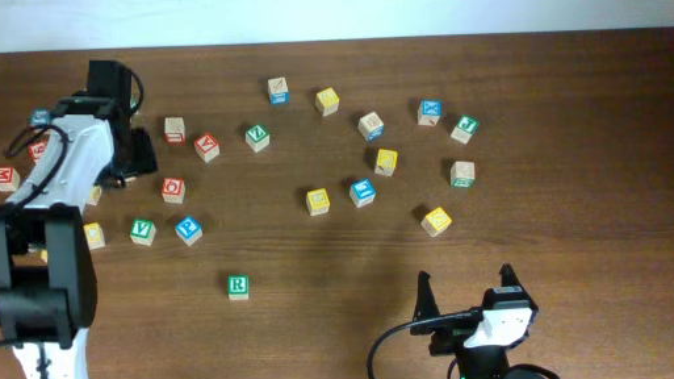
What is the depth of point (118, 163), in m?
0.85
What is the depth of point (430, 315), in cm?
71.0
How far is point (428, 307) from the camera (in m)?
0.72
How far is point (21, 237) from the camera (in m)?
0.58
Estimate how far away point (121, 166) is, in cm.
86.9
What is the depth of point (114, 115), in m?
0.73
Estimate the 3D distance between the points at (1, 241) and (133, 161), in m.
0.37
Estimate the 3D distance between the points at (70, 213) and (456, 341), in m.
0.46
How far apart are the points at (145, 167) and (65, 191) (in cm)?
32.2
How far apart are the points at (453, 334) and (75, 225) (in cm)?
44.2
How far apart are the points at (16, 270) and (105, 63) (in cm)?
33.4
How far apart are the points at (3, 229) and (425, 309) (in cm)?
47.4
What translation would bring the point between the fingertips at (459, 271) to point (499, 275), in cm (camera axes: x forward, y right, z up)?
-0.9, 4.9, -0.4
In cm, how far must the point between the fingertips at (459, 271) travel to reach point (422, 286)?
5.8
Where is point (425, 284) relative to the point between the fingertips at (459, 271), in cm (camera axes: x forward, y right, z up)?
-2.7, -5.2, -1.4
